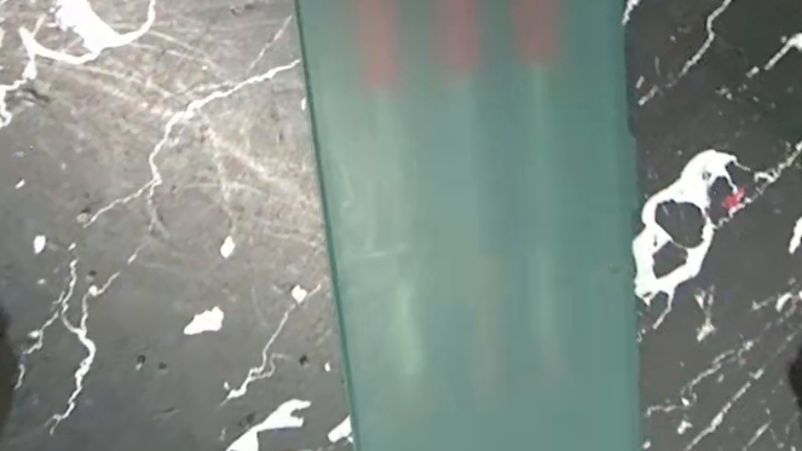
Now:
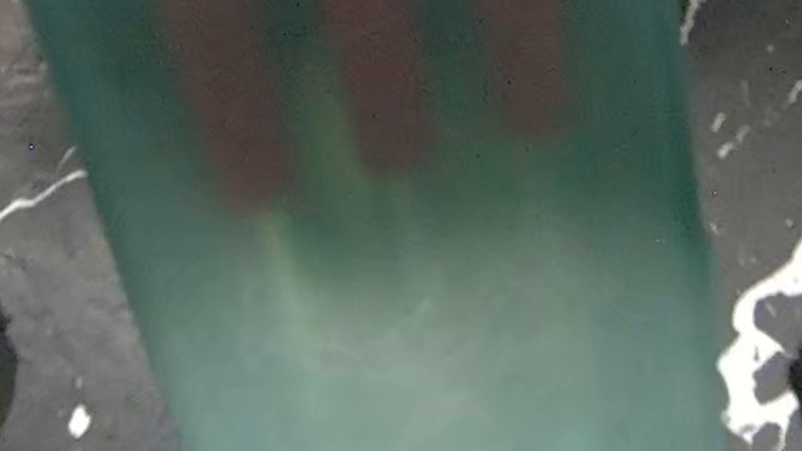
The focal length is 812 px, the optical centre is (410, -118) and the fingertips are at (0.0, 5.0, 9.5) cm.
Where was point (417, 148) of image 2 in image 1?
[481, 54]
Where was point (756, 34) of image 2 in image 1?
[665, 29]
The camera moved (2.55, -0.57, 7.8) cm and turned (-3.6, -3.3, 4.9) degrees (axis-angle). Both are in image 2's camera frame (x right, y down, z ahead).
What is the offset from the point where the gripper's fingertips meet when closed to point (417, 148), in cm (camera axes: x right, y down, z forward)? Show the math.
Match in image 1: (481, 54)
Lens distortion: small
Without the rotation = (481, 54) rotated by (3.6, 3.3, -4.9) degrees = (540, -6)
Shift in y = -6 - 148 = -154 px
Pixels from centre = -6 - (-118) = 112 px
Depth = (focal length * move down - pixels from centre * move ahead) / shift = (812 * (-0.57) - 112 * 7.8) / (-154) = (-462.84 - 873.6) / (-154) = -1336.44 / (-154) = 8.7 cm
Right of the camera: about 0.1 cm
Down from the camera: about 2.7 cm
Offset = (right, down, depth) - fingertips = (0.1, 2.7, 8.7) - (0.0, 5.0, 9.5) = (0.1, -2.3, -0.8) cm
Would closing now pinch that exact spot? no
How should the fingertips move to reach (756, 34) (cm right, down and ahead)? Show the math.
Match in image 1: (665, 29)
Lens distortion: small
Without the rotation = (665, 29) rotated by (3.6, 3.3, -4.9) degrees = (725, -45)
Shift in y = -45 - 34 = -79 px
Pixels from centre = -45 - (-118) = 73 px
Depth = (focal length * move down - pixels from centre * move ahead) / shift = (812 * (-0.57) - 73 * 7.8) / (-79) = (-462.84 - 569.4) / (-79) = -1032.24 / (-79) = 13.1 cm
Right of the camera = (x - centre x) * depth / focal length = (756 - 410) * 13.1 / 812 = 5.6 cm
Down from the camera = (y - centre y) * depth / focal length = (34 - (-118)) * 13.1 / 812 = 2.5 cm
Offset = (right, down, depth) - fingertips = (5.6, 2.5, 13.1) - (0.0, 5.0, 9.5) = (5.6, -2.5, 3.6) cm
Would closing now pinch that exact spot? no
